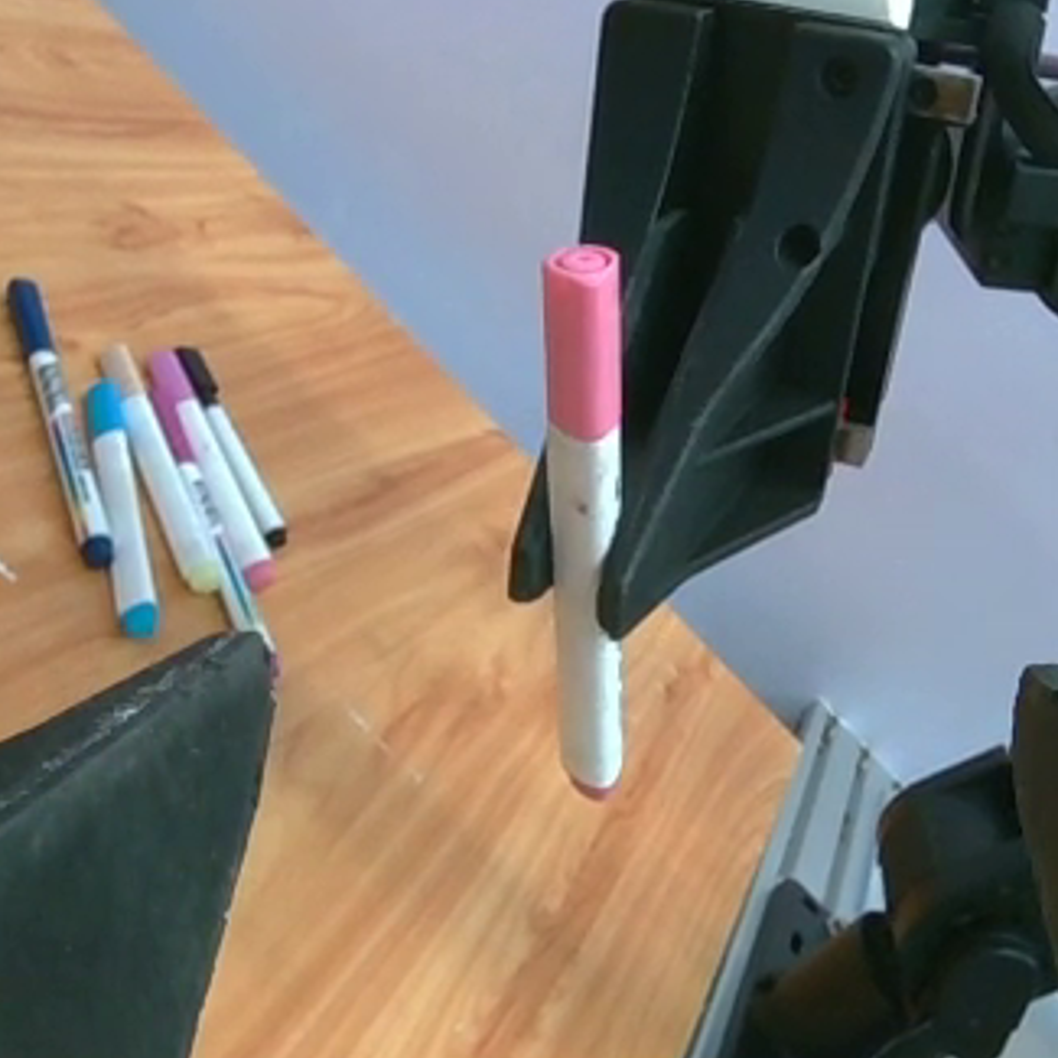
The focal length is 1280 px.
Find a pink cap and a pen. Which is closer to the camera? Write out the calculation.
Pink cap: at (581, 278), depth: about 19.6 cm
Pen: at (24, 297), depth: about 49.3 cm
Compare the depths: 19.6 < 49.3
Closer: pink cap
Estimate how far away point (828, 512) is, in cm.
78.6
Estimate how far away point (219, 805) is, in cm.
13.3
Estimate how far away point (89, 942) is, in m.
0.103
